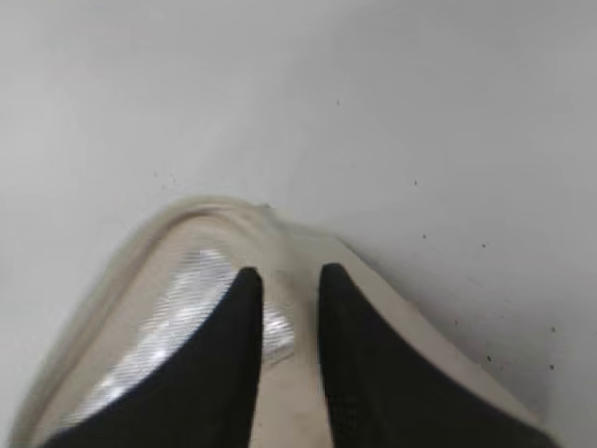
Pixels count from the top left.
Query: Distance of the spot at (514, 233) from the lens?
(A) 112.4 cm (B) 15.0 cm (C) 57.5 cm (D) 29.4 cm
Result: D
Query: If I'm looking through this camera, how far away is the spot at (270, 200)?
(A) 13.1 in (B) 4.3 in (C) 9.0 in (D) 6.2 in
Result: A
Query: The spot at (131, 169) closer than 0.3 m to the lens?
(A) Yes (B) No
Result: B
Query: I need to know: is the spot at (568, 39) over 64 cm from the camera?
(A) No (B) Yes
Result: A
